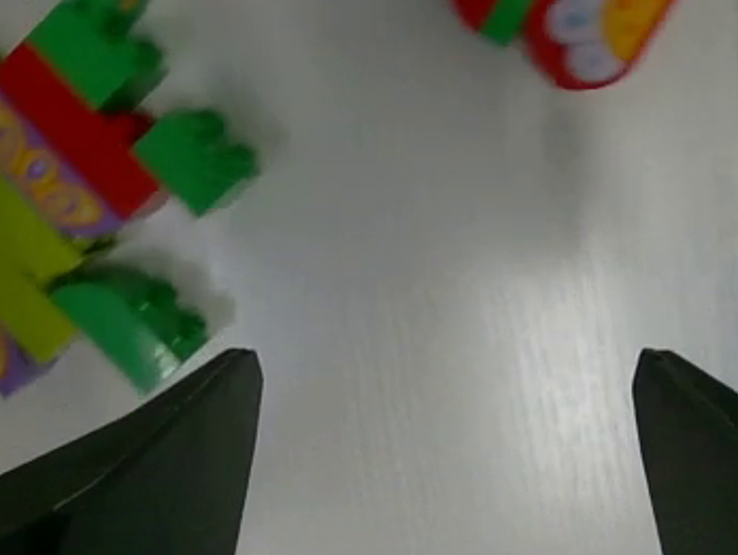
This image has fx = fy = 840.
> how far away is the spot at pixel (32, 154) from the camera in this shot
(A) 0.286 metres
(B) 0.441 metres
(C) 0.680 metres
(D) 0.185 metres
A
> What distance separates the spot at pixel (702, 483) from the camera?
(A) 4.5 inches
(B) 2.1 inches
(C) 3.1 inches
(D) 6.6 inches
A
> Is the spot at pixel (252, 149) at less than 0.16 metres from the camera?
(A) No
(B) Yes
A
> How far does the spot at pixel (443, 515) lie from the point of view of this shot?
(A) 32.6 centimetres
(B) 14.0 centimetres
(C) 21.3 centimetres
A
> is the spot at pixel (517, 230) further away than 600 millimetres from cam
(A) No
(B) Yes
A
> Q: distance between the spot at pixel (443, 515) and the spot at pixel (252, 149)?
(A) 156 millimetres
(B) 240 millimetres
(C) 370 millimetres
A
